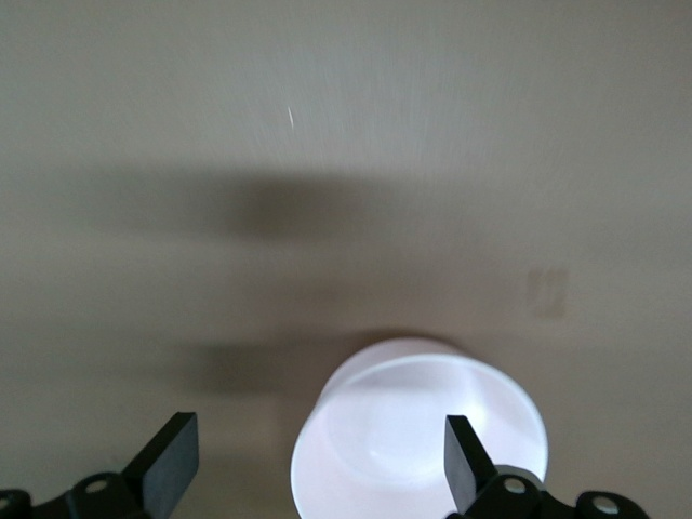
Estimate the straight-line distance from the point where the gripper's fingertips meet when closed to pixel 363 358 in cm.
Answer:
4.9

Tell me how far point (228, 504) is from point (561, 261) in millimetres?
229

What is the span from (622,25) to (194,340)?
0.256m

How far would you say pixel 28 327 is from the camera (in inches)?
8.16

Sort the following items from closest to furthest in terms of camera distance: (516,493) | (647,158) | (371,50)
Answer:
(516,493) → (371,50) → (647,158)

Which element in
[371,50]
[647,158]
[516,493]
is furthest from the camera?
[647,158]

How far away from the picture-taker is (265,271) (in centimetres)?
20.8

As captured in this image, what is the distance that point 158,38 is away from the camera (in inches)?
7.14

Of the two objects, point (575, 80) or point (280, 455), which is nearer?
point (575, 80)

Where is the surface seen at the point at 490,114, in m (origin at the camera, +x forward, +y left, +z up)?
(0.198, -0.067, 0.071)

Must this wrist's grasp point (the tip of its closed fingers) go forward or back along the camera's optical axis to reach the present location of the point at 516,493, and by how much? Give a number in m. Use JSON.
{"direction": "back", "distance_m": 0.064}

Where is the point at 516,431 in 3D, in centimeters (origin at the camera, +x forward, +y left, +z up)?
(20.8, -8.3, -8.4)

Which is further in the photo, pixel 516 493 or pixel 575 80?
pixel 575 80

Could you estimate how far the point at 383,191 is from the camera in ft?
0.667

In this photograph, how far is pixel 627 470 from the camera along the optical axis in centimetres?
25.2

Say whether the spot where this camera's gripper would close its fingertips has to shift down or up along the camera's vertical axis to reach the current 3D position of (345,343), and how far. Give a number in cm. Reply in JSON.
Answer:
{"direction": "up", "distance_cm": 2.1}

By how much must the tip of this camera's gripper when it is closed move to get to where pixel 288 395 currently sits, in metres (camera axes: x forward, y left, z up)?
(0.060, 0.023, -0.008)

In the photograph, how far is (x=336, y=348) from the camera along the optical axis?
220 mm

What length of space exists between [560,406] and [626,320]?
0.197 feet

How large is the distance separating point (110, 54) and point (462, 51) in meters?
0.156

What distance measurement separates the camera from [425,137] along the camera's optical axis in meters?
0.199

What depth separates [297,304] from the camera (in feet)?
0.700

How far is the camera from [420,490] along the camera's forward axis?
9.29 inches

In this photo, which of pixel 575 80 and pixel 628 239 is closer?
pixel 575 80

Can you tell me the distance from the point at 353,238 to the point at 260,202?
48mm

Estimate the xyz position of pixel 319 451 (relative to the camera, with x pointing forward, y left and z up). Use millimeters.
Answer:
(217, 16, -97)

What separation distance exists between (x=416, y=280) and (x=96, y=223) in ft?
0.518
